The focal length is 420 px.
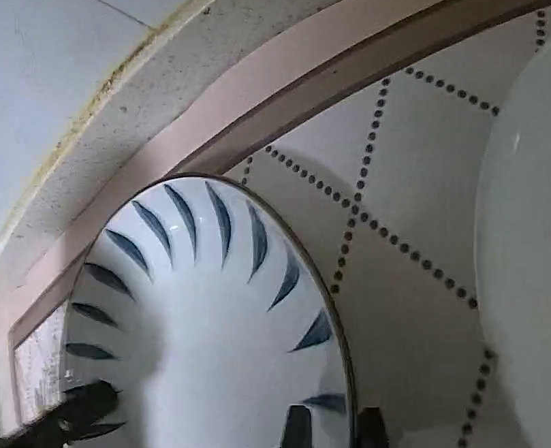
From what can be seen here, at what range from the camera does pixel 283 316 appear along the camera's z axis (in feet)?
0.516

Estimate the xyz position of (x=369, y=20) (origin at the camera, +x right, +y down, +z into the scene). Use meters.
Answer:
(0.038, -0.095, 0.173)

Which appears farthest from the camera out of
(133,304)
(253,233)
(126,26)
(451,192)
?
(133,304)

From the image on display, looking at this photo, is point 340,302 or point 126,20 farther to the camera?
point 126,20

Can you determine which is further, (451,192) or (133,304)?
(133,304)

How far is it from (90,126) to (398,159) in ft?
0.572

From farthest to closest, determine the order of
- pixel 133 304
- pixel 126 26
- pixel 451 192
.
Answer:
pixel 133 304 → pixel 126 26 → pixel 451 192

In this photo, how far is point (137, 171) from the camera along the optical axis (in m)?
0.252

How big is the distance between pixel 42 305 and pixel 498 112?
0.350 metres

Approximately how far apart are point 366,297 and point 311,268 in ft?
0.074

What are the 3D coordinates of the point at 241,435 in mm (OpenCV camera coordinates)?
(-16, 86, 159)

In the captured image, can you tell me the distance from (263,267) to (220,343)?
1.59 inches

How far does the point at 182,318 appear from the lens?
192 mm

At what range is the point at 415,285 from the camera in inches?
5.29

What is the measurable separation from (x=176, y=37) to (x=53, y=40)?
64 millimetres

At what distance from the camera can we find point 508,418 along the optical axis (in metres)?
0.104

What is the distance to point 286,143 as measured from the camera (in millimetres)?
185

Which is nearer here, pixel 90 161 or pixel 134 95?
pixel 134 95

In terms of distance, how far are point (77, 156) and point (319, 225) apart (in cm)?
16.9

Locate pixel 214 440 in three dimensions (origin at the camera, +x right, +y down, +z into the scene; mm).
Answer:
(-30, 94, 167)

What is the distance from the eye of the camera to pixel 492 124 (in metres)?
0.131

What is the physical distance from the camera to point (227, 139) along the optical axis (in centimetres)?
20.8

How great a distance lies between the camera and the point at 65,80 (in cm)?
20.4
